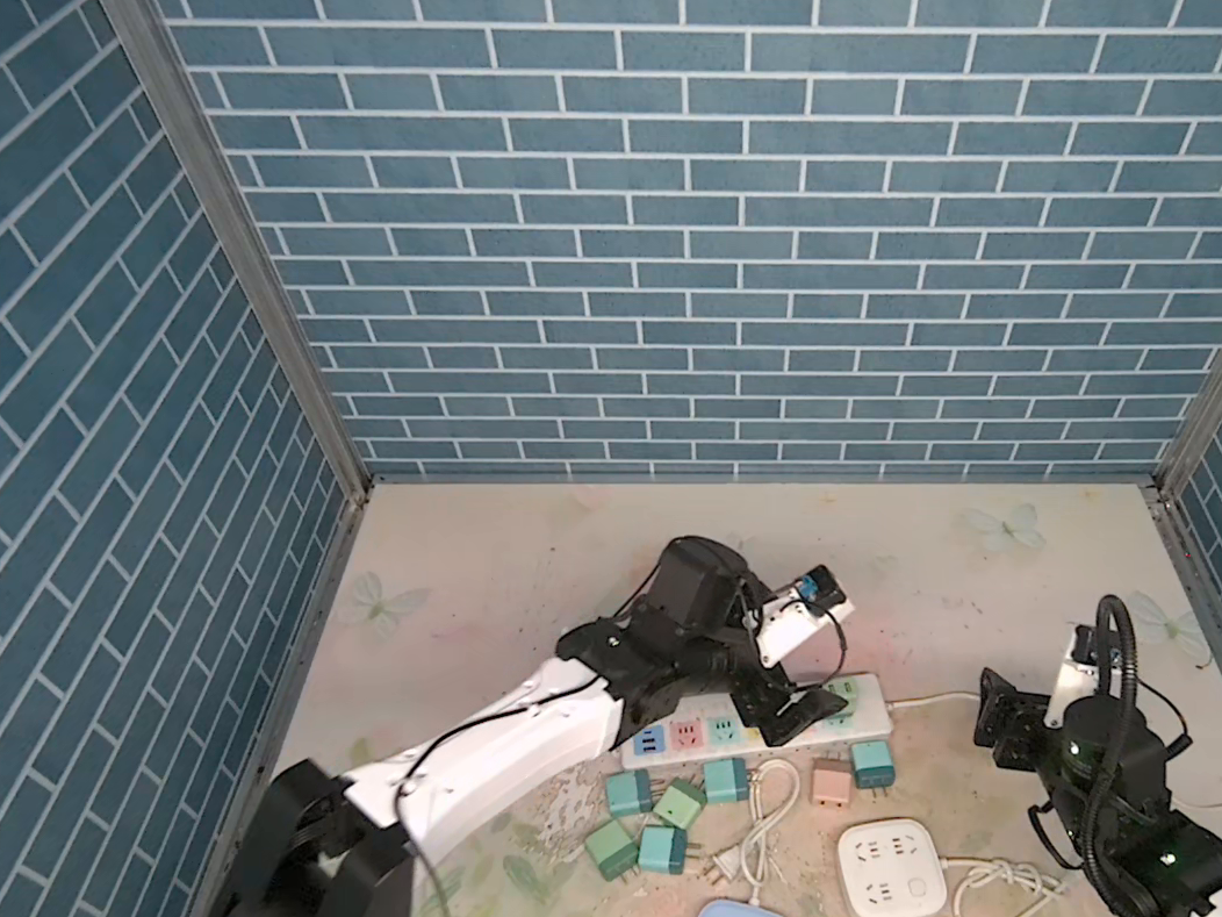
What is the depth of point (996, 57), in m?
0.834
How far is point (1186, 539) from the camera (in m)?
1.238
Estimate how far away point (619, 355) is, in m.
1.108
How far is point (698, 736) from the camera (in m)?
0.943
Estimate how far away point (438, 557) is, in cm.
115.1
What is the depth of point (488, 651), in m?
1.052
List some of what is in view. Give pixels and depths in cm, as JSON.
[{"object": "white square power socket", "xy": [892, 867], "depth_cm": 85.7}]
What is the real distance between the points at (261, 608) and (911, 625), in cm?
79.9
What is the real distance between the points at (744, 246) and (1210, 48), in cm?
49.9
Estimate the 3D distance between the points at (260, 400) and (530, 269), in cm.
36.4
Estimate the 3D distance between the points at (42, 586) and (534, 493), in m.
0.613
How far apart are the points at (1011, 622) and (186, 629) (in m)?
0.939
